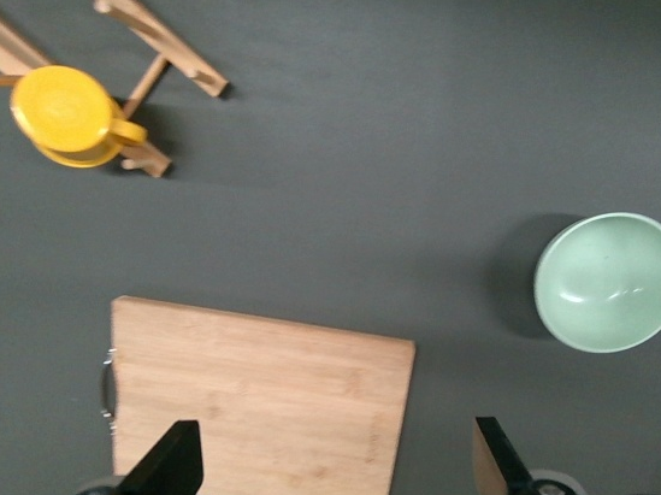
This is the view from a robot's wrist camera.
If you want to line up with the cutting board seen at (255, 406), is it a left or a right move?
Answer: left
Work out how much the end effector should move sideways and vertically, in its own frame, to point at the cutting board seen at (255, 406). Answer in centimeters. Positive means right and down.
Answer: (-11.7, 11.9)
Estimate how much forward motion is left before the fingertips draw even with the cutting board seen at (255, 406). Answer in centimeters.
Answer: 34.8
